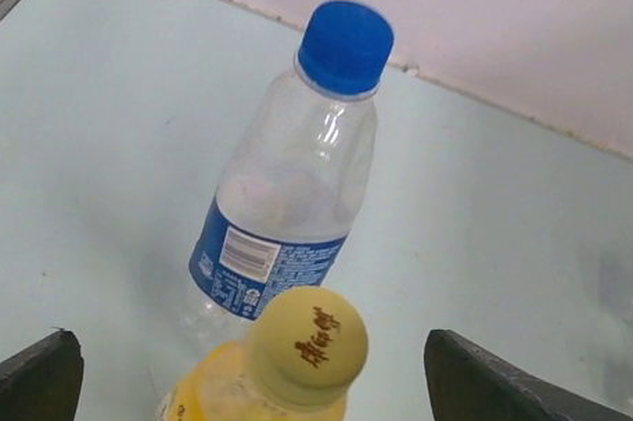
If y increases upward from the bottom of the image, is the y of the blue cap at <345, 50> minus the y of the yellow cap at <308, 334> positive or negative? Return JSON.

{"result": "positive"}

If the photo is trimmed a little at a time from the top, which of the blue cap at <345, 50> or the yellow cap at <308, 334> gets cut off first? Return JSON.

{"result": "the blue cap"}

